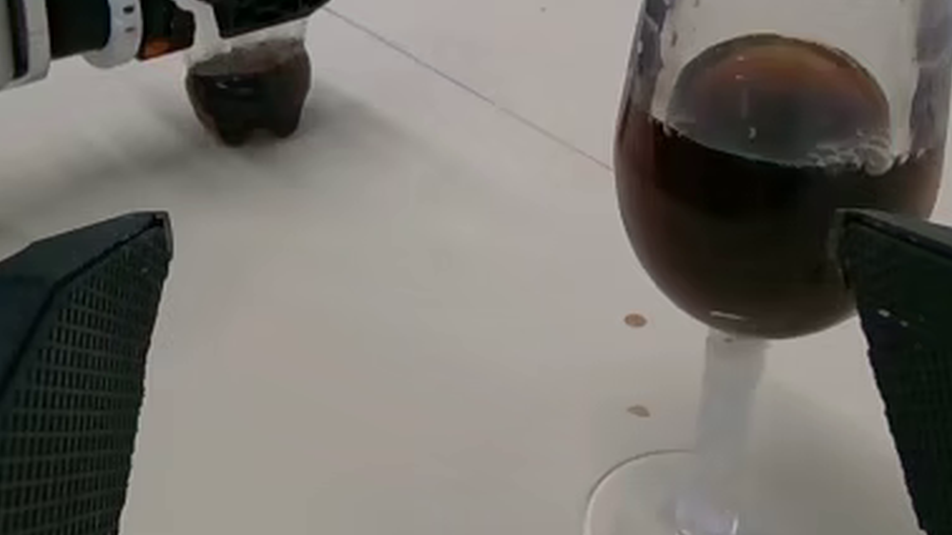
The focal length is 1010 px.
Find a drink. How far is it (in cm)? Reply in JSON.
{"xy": [769, 141], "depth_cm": 20.5}
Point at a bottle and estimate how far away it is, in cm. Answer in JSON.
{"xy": [249, 79], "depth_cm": 48.3}
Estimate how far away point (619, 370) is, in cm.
35.6
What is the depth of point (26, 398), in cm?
6.7
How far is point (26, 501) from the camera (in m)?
0.07
